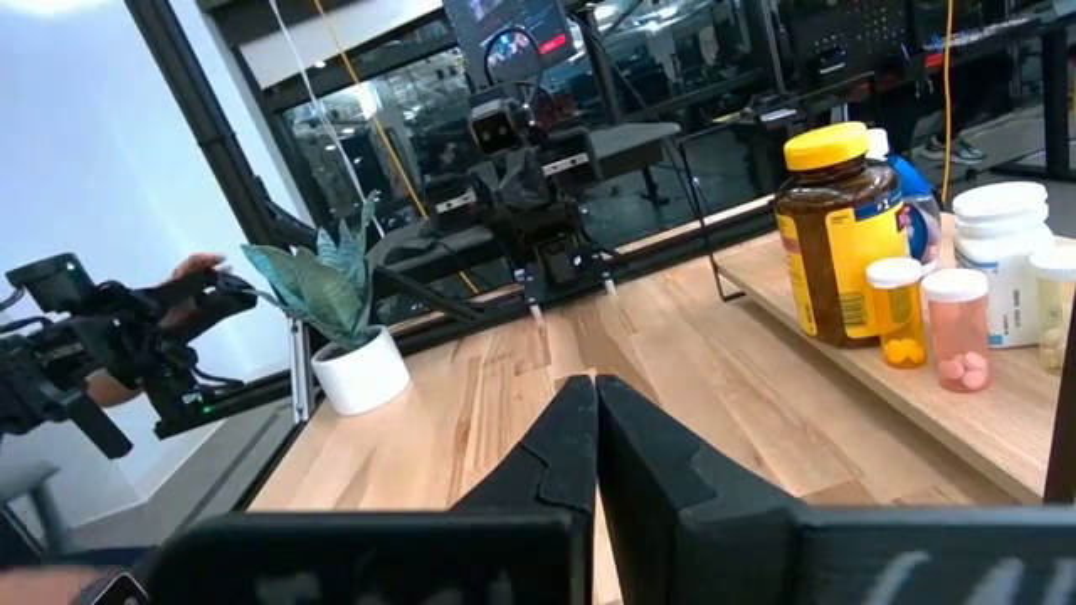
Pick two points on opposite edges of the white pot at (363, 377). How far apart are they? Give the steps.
Actual size ≈ 9.1 cm
Opposite edges: (325, 388), (398, 354)
Size in pixels = √((398 - 325)² + (388 - 354)²) = 81 px
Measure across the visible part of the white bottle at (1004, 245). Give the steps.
Actual size ≈ 8.9 cm
Opposite edges: (996, 186), (1019, 345)
Size in pixels = √((1019 - 996)² + (345 - 186)²) = 161 px
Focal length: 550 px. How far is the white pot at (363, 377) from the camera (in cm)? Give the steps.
Distance = focal length · actual size / size in pixels = 550 · 9.1 / 81 = 61.8 cm
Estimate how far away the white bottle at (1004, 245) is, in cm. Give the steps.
Distance = focal length · actual size / size in pixels = 550 · 8.9 / 161 = 30.4 cm
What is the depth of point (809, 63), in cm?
212.3
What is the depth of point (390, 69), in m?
3.483
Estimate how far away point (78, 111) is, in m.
2.302
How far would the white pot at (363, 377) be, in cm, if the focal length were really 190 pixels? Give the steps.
Distance = focal length · actual size / size in pixels = 190 · 9.1 / 81 = 21.3 cm
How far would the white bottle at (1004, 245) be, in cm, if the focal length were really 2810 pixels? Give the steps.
Distance = focal length · actual size / size in pixels = 2810 · 8.9 / 161 = 155.3 cm
